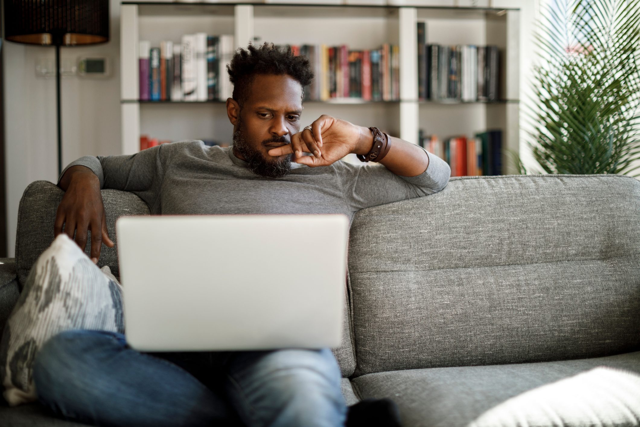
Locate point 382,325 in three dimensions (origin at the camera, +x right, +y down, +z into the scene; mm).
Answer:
(158, 283, 1368)

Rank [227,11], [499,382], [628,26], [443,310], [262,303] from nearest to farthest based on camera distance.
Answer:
[262,303], [499,382], [443,310], [628,26], [227,11]

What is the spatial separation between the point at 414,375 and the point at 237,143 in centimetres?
84

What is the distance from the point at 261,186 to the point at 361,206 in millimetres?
286

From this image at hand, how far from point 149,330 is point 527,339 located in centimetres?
96

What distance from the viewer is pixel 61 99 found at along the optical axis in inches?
117

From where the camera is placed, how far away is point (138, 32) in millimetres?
2902

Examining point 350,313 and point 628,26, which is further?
point 628,26

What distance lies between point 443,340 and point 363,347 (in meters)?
0.20

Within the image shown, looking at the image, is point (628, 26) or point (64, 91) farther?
point (64, 91)

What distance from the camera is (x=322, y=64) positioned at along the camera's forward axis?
2.88 metres

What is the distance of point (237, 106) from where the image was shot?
1698mm

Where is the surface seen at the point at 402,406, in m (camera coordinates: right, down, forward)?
(0.17, 0.39, 1.09)

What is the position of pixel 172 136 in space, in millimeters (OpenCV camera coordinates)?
(-838, -435, 3076)

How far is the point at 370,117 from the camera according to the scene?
3.16 m

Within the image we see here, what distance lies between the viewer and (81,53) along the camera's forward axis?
2947mm

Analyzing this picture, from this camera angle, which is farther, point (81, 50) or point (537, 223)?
point (81, 50)

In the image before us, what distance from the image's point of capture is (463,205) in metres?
1.50

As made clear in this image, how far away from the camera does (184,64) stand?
9.22ft

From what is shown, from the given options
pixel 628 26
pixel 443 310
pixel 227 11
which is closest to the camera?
pixel 443 310

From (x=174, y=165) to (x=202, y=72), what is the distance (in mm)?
1406

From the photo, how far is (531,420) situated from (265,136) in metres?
1.00

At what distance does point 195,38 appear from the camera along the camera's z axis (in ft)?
9.18
